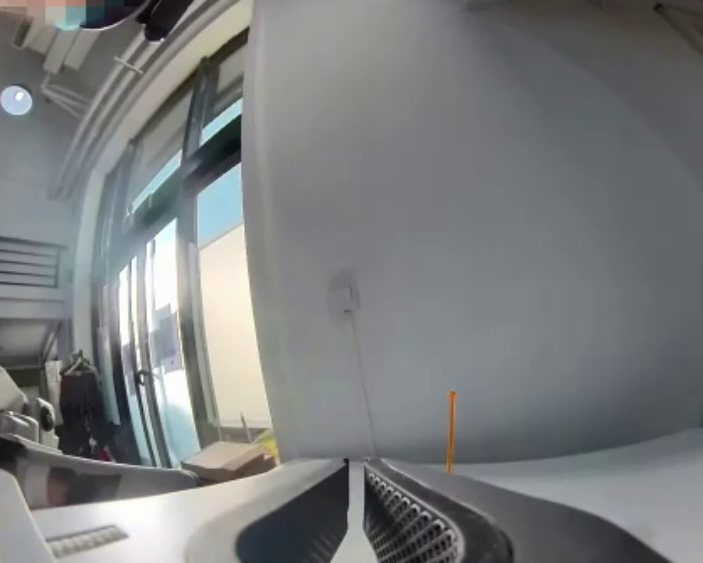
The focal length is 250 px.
Which one is closer up, the spot at <246, 302> or the spot at <590, 248>?

the spot at <590, 248>

Depth to the spot at <150, 305>, please.

189.0cm

I'm checking: the spot at <459, 295> further than 80cm from the camera? Answer yes or no.

no

What's the distance from my viewpoint to the spot at <128, 402>?

198.3cm

distance camera the spot at <553, 444>

45.5cm

what depth is the spot at <538, 206> at

59.8cm

Give an estimate of the distance between the spot at <246, 302> and the spot at <553, 444>.

148.1cm

Distance, the spot at <150, 305> to the spot at <590, 248>?

271.4cm

